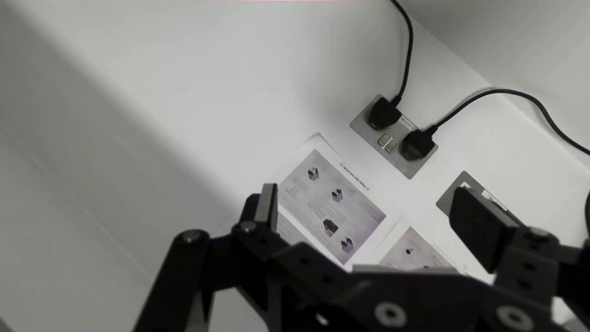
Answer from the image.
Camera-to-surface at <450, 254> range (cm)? That's 54.8 cm.
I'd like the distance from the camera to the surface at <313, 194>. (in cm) I'd say 54.8 cm.
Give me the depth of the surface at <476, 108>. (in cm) About 60.7 cm.
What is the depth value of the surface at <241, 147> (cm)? It's roughly 55.3 cm from the lens.
